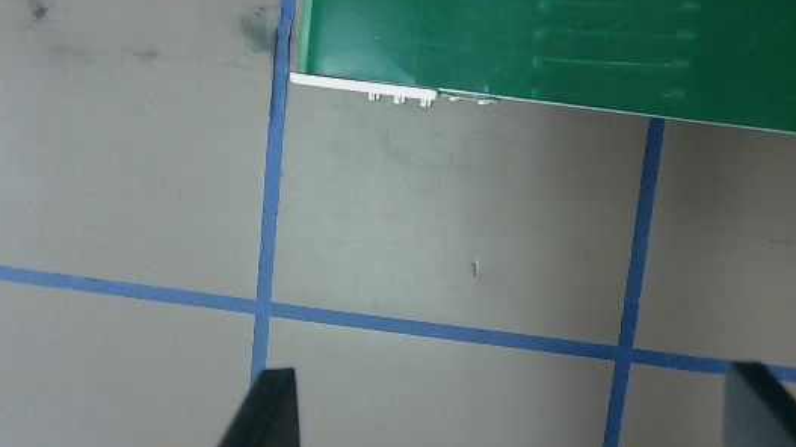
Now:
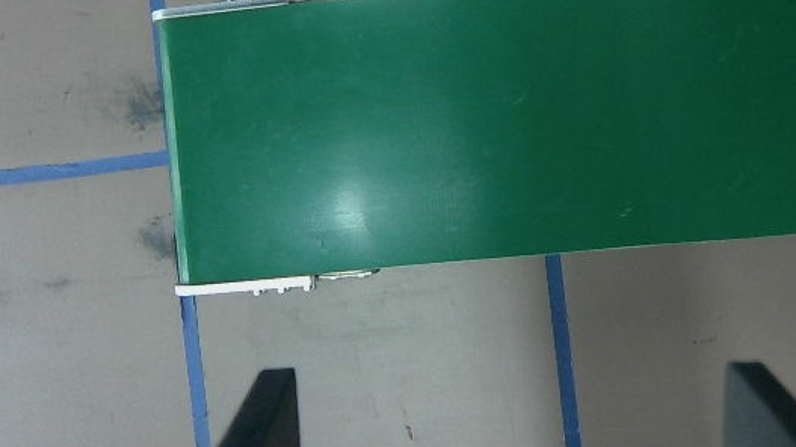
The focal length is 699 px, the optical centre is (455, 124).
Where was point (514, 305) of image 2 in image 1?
[606, 170]
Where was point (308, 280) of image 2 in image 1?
[431, 93]
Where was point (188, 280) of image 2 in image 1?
[304, 69]
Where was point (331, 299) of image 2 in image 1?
[426, 127]
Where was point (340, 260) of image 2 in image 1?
[468, 80]
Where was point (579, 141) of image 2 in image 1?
[739, 11]
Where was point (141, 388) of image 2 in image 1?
[214, 175]
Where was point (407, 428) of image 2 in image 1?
[473, 265]
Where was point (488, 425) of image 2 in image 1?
[553, 277]
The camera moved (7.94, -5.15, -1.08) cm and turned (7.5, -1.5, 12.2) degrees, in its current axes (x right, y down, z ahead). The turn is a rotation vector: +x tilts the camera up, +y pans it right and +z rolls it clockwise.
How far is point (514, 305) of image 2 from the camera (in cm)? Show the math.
Match in image 1: (606, 170)
Lens distortion: small
Corrected for the turn = (606, 170) rotated by (-7.5, 1.5, -12.2) degrees = (644, 227)
Parallax in x = 644 - 514 = 130 px
Pixels from centre = 644 - 455 = 189 px
Depth = (focal length * move right - pixels from centre * move ahead) / parallax = (699 * 7.94 - 189 * (-1.08)) / 130 = (5550.06 - (-204.12)) / 130 = 5754.18 / 130 = 44.3 cm
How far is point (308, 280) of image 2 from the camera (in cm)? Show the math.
Match in image 1: (431, 93)
Lens distortion: small
Corrected for the turn = (431, 93) rotated by (-7.5, 1.5, -12.2) degrees = (453, 188)
Parallax in x = 453 - 308 = 145 px
Pixels from centre = 453 - 455 = -2 px
Depth = (focal length * move right - pixels from centre * move ahead) / parallax = (699 * 7.94 - (-2) * (-1.08)) / 145 = (5550.06 - 2.16) / 145 = 5547.9 / 145 = 38.3 cm
